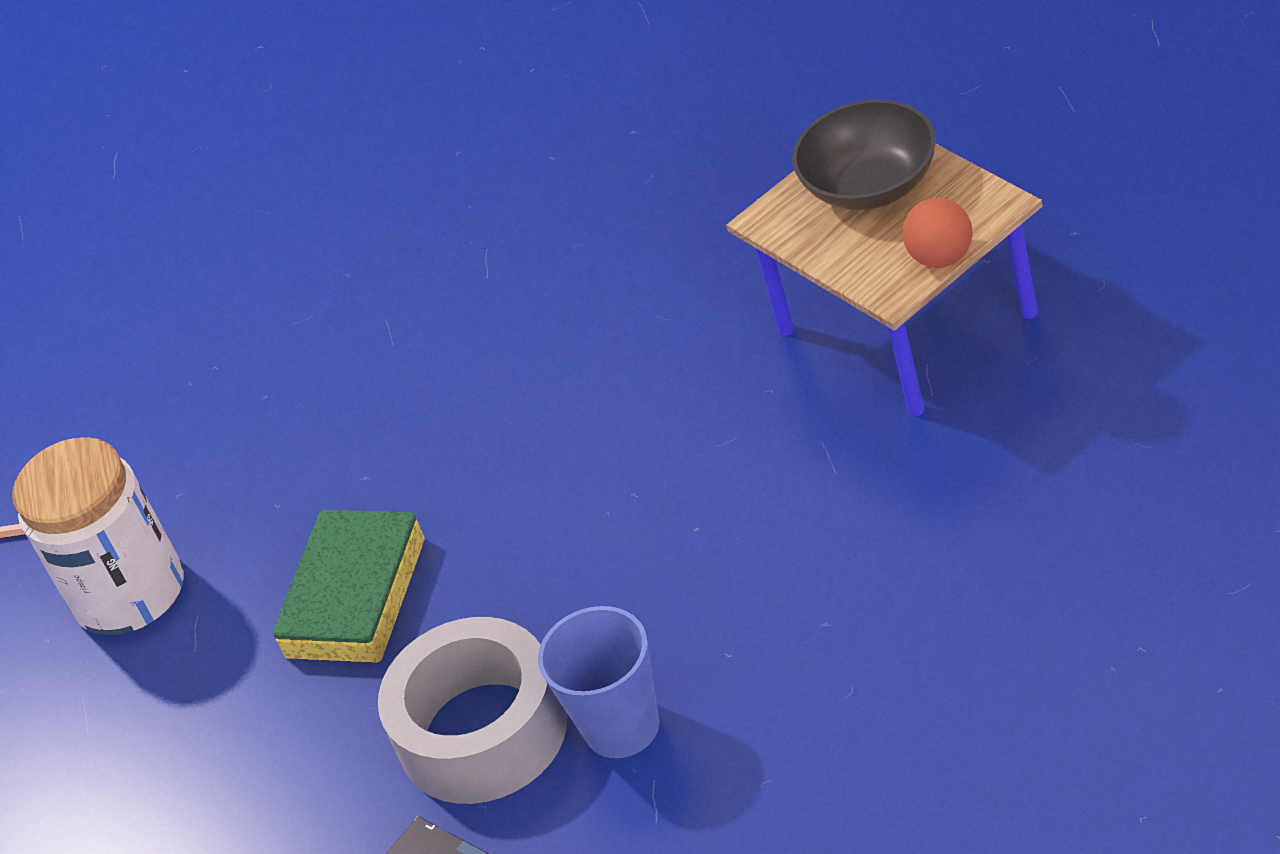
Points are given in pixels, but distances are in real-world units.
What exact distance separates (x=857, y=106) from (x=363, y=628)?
0.482 m

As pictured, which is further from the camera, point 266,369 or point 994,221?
point 266,369

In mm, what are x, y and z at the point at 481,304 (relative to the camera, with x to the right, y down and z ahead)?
(-116, -89, 2091)

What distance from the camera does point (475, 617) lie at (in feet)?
5.973

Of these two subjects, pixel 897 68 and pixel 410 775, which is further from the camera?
pixel 897 68

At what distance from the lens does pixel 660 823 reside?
1.738m

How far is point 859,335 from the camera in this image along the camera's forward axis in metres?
1.981

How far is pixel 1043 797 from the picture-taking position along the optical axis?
5.534 ft

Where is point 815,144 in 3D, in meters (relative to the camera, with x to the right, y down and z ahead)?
(0.118, -0.191, 1.935)

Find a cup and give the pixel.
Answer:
(603, 678)

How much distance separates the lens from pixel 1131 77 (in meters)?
2.096

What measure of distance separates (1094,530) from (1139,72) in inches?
17.23

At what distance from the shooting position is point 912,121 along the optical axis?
1.923 meters

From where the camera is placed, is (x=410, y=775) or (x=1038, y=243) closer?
(x=410, y=775)

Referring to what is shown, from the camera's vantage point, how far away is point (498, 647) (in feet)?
5.929

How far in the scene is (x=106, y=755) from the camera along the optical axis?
1.878m

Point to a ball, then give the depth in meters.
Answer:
[937, 232], 1.823 meters

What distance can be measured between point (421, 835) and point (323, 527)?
0.915 ft

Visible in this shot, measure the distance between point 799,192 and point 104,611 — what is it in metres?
0.546
